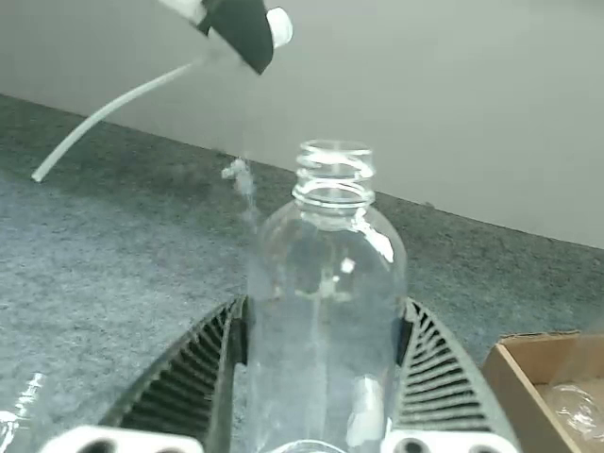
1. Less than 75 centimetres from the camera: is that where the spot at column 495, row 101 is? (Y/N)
Y
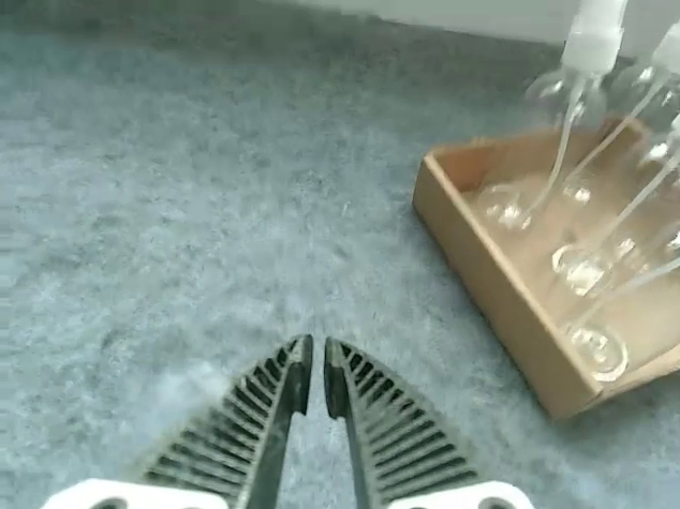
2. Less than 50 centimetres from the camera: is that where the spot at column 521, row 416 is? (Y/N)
Y
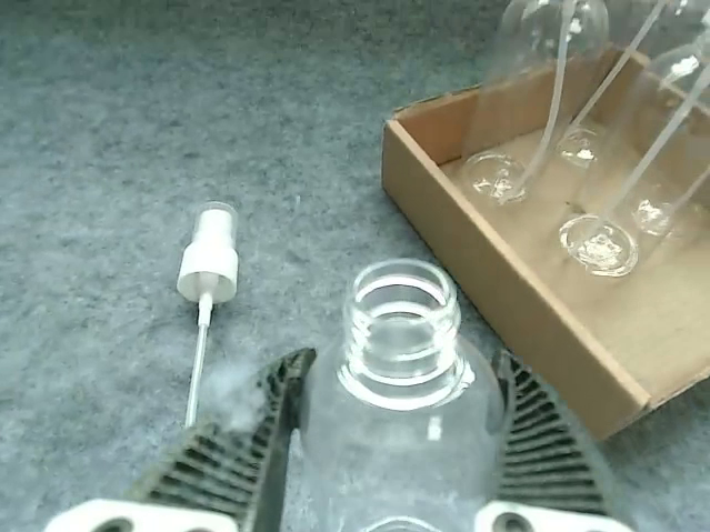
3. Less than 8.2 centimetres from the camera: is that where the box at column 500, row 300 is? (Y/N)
N
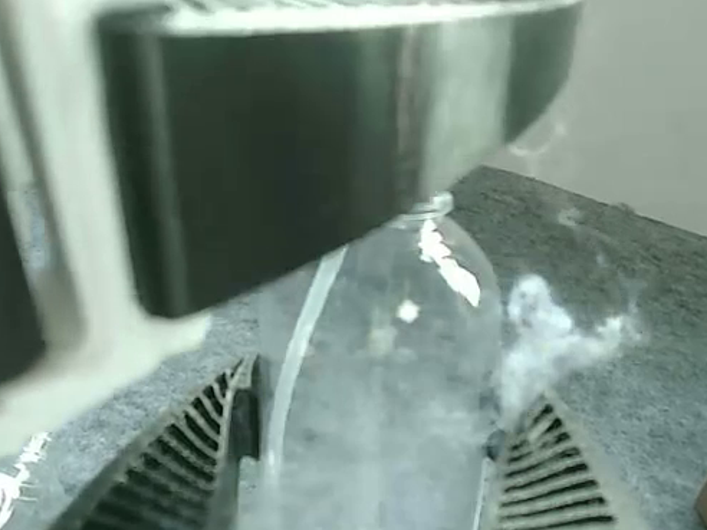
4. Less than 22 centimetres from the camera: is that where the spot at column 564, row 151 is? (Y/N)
N
